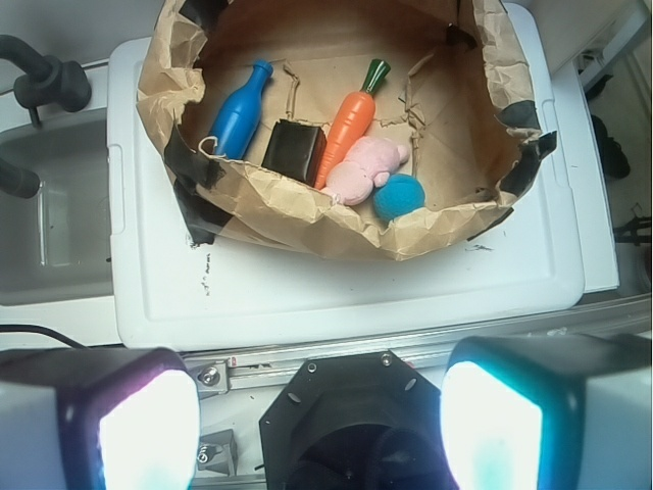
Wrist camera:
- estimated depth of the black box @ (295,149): 27.1 cm
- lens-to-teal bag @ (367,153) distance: not in the image
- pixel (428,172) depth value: 29.2 cm
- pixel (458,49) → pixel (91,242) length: 37.2 cm
